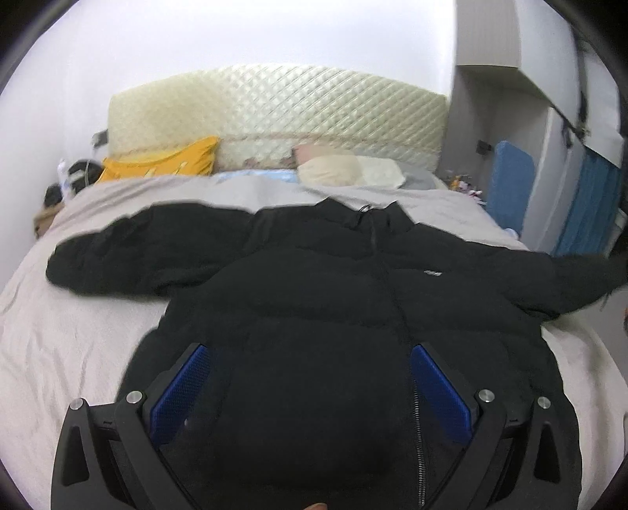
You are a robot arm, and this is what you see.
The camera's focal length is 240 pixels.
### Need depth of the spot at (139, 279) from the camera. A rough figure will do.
11 inches

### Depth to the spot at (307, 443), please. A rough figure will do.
6 inches

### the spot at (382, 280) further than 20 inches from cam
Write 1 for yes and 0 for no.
0

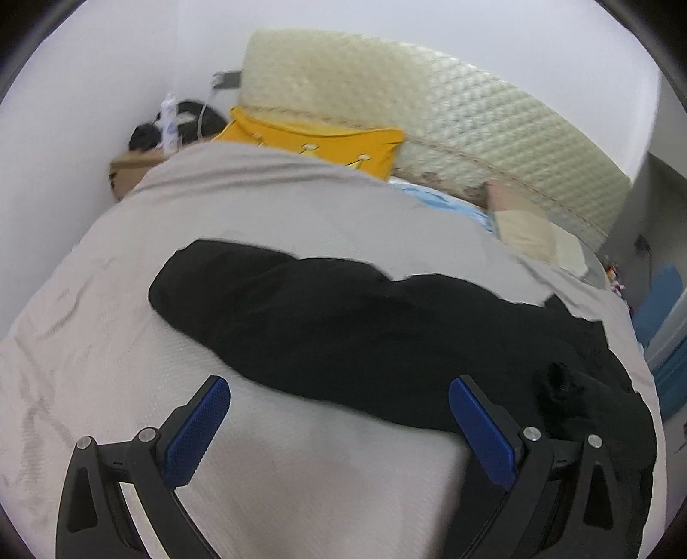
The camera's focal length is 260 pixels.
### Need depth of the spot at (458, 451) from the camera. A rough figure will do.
9 inches

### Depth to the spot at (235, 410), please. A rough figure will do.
9 inches

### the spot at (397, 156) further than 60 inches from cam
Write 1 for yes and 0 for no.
0

